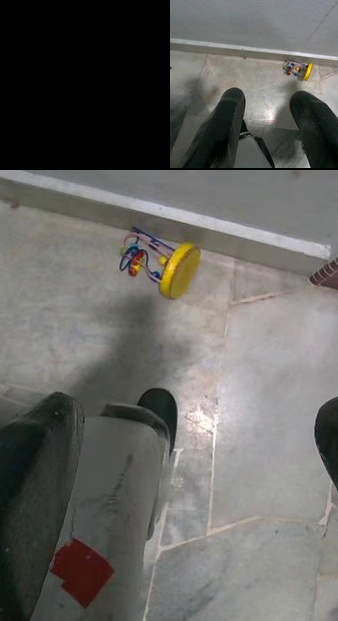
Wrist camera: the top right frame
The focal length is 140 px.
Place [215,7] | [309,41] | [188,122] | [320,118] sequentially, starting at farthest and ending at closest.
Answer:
[188,122] > [309,41] > [215,7] > [320,118]

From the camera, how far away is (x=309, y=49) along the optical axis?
573mm

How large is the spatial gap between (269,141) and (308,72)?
0.349 metres

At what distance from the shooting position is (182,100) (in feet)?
2.110

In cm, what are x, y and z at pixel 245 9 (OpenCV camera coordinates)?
(-2.3, -19.9, 37.4)

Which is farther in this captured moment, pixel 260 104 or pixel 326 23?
pixel 260 104

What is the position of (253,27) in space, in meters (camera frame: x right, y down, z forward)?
(0.000, -0.181, 0.450)

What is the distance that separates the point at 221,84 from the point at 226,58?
0.130m

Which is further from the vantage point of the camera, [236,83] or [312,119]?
[236,83]

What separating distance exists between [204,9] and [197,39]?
20.9 centimetres

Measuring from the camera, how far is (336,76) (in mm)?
699

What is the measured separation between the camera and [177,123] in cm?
62.8

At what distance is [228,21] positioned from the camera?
43.4 centimetres

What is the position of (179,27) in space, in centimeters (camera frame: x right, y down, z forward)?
(-25.9, -19.5, 49.4)

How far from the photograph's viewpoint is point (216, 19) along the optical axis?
42.8 cm

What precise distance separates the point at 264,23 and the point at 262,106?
0.365 m

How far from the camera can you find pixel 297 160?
61.8 centimetres

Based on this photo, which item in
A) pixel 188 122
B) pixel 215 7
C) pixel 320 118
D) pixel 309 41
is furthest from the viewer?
pixel 188 122

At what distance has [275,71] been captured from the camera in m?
0.680

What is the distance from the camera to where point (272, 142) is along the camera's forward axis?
62.7cm

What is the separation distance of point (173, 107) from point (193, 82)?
0.140 meters

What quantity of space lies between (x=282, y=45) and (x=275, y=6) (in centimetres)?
21.4

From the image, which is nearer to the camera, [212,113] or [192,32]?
[212,113]
